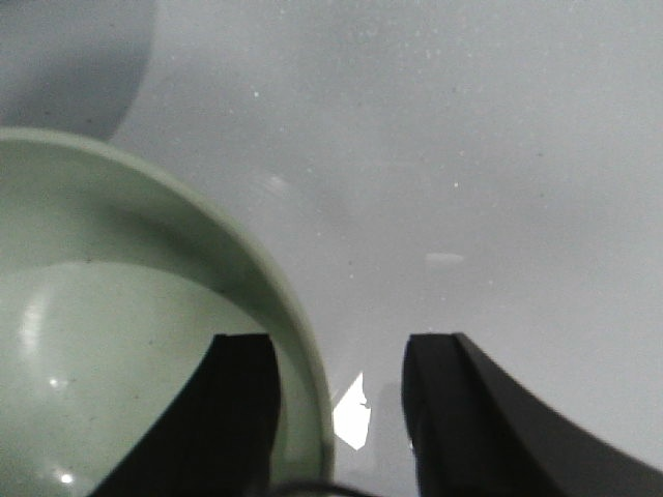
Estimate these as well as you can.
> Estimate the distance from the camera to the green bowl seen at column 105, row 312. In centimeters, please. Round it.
Estimated at 16 centimetres.
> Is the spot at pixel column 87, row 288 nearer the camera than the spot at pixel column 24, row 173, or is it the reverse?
The spot at pixel column 24, row 173 is the nearer one.
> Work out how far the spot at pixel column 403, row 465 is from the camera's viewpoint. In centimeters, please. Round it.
It's about 17 centimetres away.
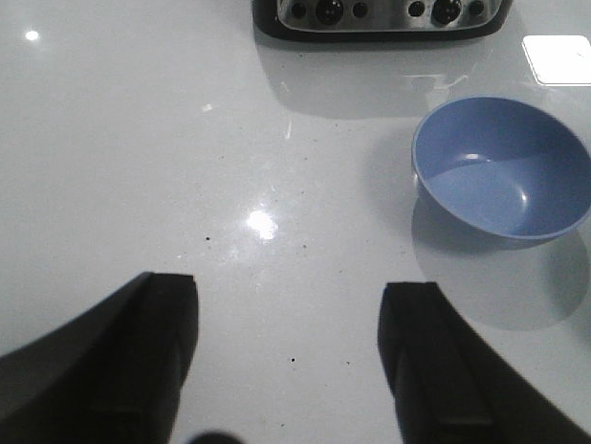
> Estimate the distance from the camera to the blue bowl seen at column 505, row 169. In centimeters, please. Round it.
Estimated at 41 centimetres.
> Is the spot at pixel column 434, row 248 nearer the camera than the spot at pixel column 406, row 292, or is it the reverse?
The spot at pixel column 406, row 292 is the nearer one.
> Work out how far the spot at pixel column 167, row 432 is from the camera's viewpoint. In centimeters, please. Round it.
It's about 9 centimetres away.
